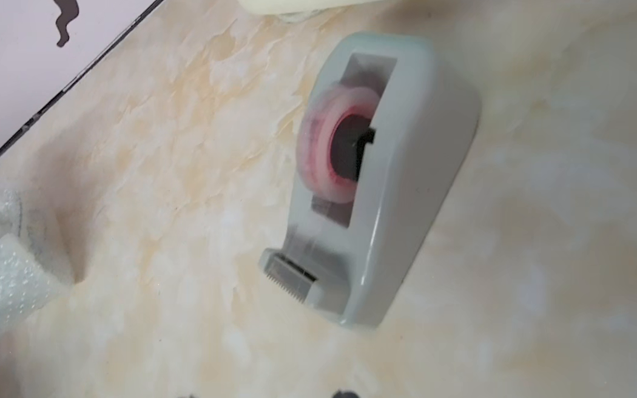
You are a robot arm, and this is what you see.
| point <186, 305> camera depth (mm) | 271 |
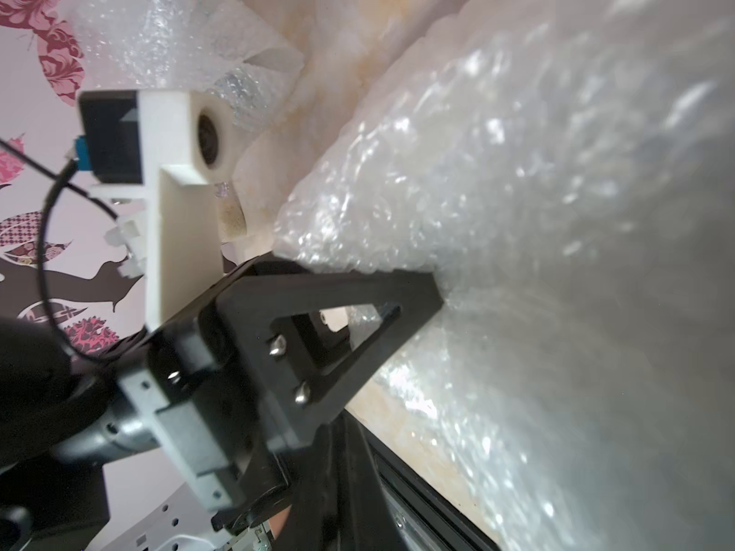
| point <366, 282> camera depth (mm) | 114 |
